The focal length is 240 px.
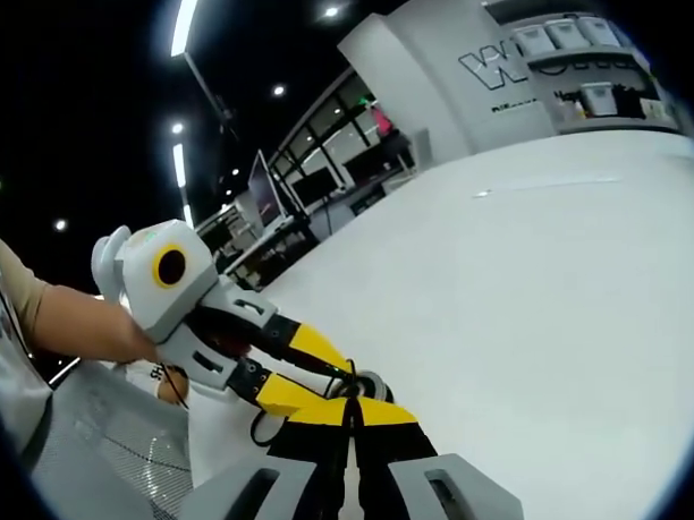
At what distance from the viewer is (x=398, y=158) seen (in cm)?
229.0

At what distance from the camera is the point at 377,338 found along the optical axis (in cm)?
20.3

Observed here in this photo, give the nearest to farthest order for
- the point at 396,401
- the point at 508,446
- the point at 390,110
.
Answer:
the point at 508,446 → the point at 396,401 → the point at 390,110

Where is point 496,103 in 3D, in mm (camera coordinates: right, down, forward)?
(1366, -1507, 1567)

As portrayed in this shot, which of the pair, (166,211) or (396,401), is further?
(166,211)

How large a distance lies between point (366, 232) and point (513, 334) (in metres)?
0.446

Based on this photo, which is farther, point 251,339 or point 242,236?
point 242,236

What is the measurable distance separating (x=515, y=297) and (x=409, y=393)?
0.108 m

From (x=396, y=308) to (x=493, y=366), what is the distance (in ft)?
0.400

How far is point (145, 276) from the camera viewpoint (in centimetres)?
10.4

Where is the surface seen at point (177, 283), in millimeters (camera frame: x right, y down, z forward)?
(-109, 13, 126)

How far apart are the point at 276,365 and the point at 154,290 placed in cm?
17.5

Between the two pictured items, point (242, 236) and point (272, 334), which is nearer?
point (272, 334)

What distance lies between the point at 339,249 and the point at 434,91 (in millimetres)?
2010

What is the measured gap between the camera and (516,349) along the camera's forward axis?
0.113m

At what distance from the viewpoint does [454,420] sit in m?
0.099

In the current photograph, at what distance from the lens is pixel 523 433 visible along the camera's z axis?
0.068 metres

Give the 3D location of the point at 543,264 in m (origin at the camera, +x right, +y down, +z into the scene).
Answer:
(0.170, 0.000, 0.157)

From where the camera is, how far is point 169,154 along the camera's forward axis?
7.395 ft

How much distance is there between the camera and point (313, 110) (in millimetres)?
3282

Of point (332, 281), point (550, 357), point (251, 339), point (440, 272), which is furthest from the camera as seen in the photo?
point (332, 281)

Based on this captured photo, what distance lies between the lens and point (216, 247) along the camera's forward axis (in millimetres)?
3167

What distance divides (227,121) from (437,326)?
620 mm
